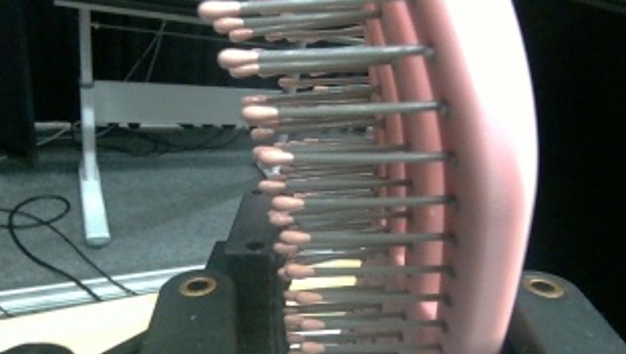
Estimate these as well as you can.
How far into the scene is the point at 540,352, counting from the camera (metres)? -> 0.060 metres
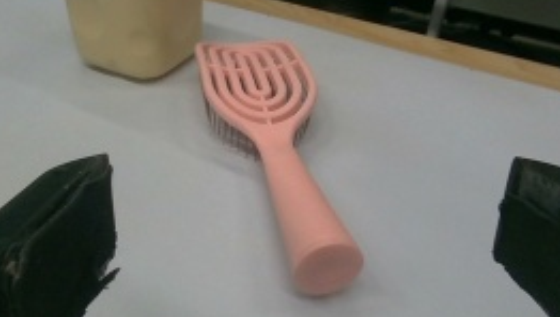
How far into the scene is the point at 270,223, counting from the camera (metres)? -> 0.245 metres
